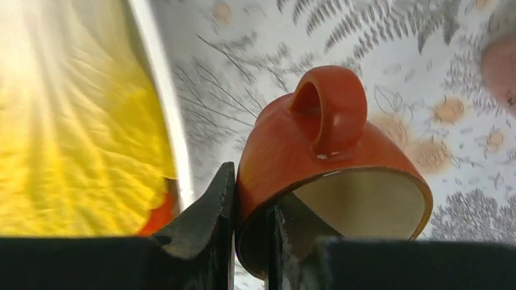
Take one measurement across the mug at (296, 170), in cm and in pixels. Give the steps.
Actual size ≈ 5.1 cm
Endpoints: (237, 186), (395, 145)
Size in pixels = √((395 − 237)² + (186 − 145)²) = 163 px
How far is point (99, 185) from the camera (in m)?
0.203
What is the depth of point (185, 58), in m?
0.268
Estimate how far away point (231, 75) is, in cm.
27.1
